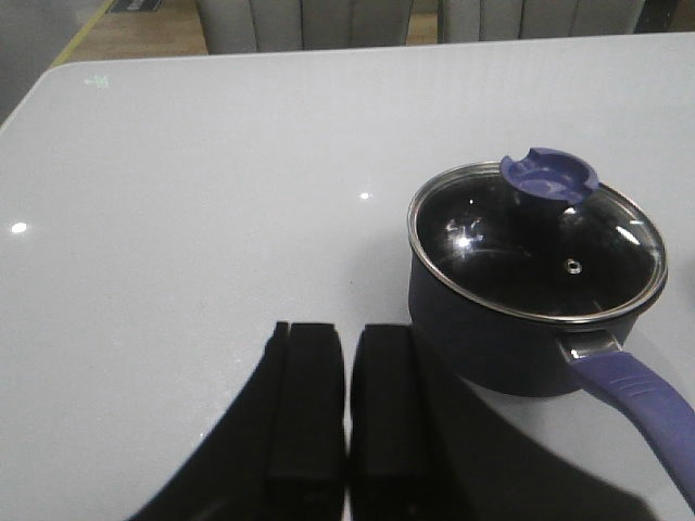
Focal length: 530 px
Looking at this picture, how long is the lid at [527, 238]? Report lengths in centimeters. 17.0 cm
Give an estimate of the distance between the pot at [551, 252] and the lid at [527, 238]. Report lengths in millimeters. 18 mm
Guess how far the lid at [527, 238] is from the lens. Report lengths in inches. 13.8 in
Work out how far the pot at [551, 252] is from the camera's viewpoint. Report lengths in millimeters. 341 mm
